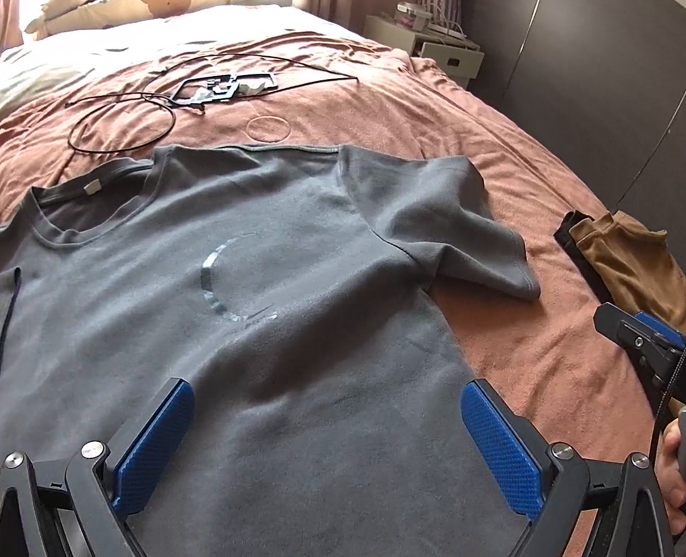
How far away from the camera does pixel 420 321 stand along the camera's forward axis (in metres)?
0.238

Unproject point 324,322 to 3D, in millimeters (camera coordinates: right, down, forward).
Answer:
(-12, 30, 222)

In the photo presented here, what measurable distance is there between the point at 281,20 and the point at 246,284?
0.978 metres

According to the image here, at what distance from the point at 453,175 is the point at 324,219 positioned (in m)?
0.149

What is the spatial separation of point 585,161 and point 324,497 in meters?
1.483

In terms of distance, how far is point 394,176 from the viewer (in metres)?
0.340

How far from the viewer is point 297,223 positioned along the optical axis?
0.957 ft

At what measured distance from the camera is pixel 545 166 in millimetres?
448

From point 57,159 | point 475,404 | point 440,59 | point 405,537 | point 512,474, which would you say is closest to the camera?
point 512,474

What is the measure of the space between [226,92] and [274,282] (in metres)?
0.327

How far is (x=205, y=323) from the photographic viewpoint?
0.731 ft

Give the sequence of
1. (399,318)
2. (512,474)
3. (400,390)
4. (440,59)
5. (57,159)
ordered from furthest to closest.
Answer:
(440,59) > (57,159) > (399,318) > (400,390) > (512,474)

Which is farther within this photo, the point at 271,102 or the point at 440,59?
the point at 440,59

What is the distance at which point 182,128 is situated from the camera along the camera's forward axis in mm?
344

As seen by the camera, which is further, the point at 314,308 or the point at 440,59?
the point at 440,59

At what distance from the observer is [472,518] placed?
0.154m

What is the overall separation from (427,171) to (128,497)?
369 millimetres

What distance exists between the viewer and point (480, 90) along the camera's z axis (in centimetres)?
130.4

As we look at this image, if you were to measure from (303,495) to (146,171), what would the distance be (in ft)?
1.102

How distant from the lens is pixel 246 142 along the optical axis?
1.146ft

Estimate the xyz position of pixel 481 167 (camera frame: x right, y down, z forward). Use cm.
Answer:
(18.7, -14.9, 39.2)

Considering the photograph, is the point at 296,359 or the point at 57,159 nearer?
the point at 296,359

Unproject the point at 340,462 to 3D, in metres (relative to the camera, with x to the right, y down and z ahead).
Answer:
(0.000, 0.111, 0.175)
